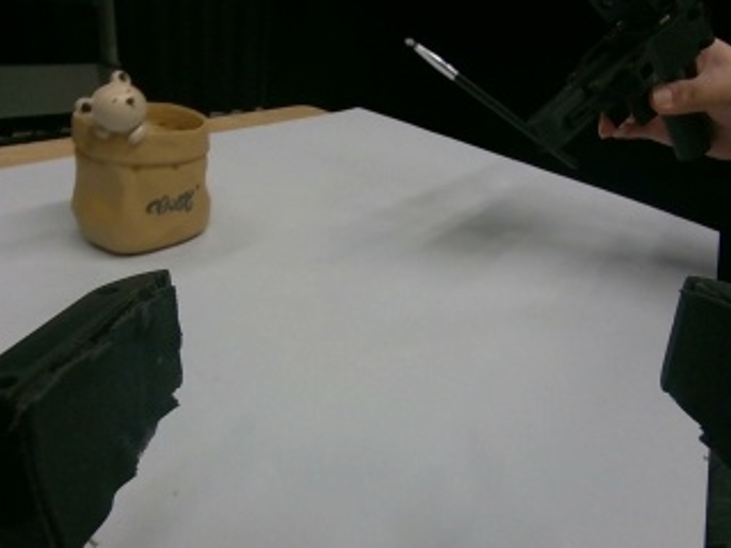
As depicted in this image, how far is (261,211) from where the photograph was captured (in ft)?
1.315

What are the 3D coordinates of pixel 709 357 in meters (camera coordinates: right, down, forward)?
(0.056, 0.014, 0.079)

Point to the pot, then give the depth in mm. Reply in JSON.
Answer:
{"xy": [142, 176], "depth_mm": 292}

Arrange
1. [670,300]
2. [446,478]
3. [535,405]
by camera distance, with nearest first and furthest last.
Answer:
1. [446,478]
2. [535,405]
3. [670,300]

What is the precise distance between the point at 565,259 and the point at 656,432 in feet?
0.622

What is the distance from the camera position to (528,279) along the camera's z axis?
0.380m

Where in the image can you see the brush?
(485, 101)

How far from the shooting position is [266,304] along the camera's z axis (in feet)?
0.969

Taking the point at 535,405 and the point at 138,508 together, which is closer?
the point at 138,508

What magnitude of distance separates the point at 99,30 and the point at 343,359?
1733 millimetres

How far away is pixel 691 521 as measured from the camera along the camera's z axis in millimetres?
213

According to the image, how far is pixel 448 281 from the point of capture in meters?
0.355

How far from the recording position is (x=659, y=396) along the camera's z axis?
0.284 m

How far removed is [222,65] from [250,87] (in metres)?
0.222

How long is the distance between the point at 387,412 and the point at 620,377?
5.99 inches

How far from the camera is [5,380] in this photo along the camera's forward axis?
58mm

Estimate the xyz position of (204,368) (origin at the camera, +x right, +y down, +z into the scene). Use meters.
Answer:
(-0.078, 0.046, 0.243)

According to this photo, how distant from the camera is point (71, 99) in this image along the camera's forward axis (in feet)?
5.349

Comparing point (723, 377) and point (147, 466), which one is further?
point (147, 466)
